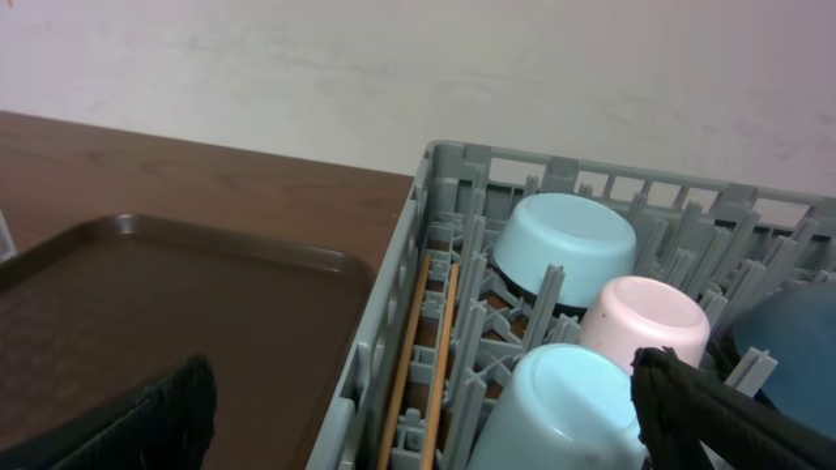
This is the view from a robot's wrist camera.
right of the claw: the light blue cup @ [567, 233]?
[a] Yes
[b] No
a

Tell me whether the brown tray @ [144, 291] or the pink cup @ [643, 315] is closer to the end effector's fingertips.
[a] the brown tray
[b] the pink cup
b

Estimate how much forward motion is left before the fingertips draw even with the light blue cup @ [567, 233].
[a] 5 cm
[b] 11 cm
[c] 46 cm
[d] 22 cm
d

